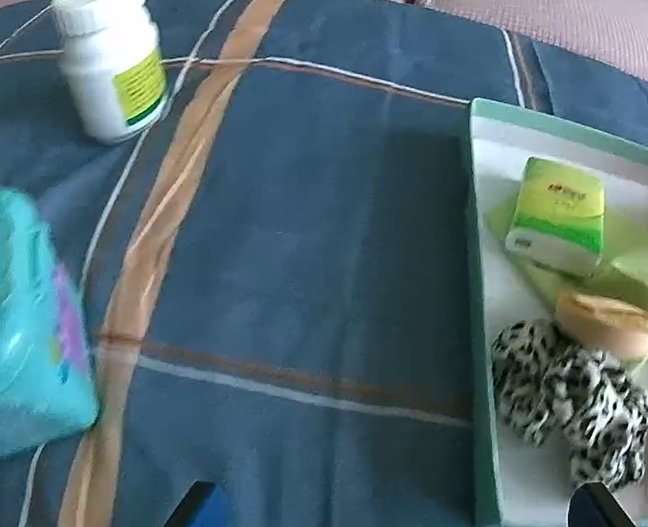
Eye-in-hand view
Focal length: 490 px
Quick one: point (607,353) or the blanket at pixel (319,257), which is farther out from the camera?

It would be the blanket at pixel (319,257).

dist the blanket at pixel (319,257) to point (293,343)?

About 4.4 cm apart.

Need depth of point (559,360) from the camera.

15.7 cm from the camera.

depth of point (634,139) relative to point (287,318), how much more

10.0 cm behind.

Does point (293,343) sit beyond the 30 cm mark from the camera?

Nope

What distance is there between point (634,139) and point (287,318)?

Estimated: 28.9 cm.

How far back from the lens is point (562,180)?

I'd say 22.4 cm.

